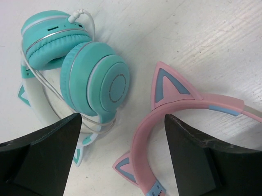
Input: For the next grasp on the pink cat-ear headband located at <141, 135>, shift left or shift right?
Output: Right.
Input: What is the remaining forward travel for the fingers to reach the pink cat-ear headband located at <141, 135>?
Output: 0.010 m.
